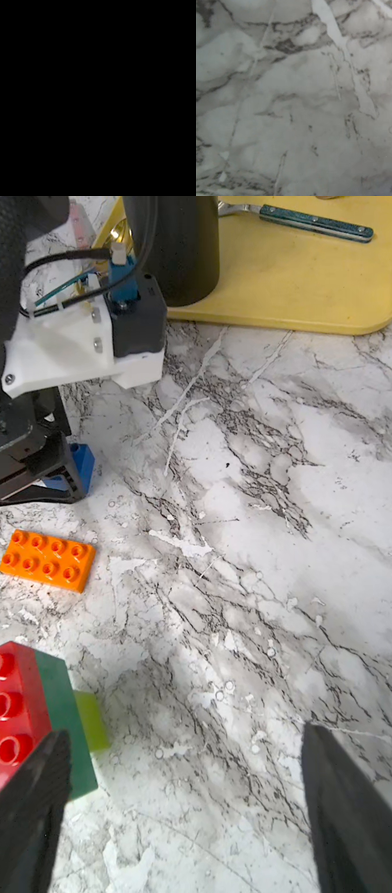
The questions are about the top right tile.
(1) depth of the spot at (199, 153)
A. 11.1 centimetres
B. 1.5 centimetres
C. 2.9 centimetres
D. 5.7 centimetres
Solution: A
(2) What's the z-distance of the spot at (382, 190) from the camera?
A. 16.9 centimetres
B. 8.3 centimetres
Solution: B
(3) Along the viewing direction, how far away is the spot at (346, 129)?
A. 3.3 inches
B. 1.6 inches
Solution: A
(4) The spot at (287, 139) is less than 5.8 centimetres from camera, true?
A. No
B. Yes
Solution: A
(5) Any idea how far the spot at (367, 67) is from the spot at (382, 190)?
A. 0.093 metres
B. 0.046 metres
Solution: B
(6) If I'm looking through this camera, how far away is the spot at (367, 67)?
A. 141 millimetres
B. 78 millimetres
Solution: B
